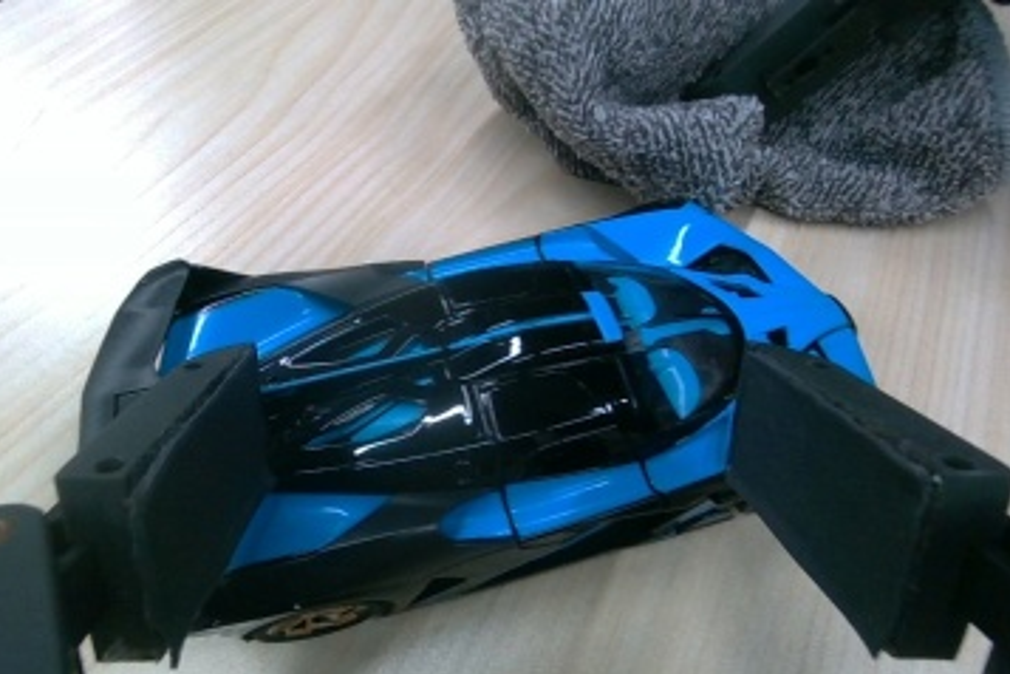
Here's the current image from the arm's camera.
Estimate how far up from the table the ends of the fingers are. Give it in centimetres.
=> 2.6 cm
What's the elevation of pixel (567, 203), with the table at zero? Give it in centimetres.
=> 0.0 cm
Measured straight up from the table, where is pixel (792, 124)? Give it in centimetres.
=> 1.7 cm
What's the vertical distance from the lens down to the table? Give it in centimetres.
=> 12.3 cm
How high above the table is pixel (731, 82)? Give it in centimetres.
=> 2.8 cm
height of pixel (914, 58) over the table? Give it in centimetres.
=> 3.3 cm
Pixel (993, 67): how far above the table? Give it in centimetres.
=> 3.3 cm
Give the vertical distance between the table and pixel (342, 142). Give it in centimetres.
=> 0.0 cm
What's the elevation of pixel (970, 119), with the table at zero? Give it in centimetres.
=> 2.5 cm
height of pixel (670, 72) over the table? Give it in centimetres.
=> 2.9 cm
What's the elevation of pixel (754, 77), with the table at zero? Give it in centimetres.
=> 3.0 cm
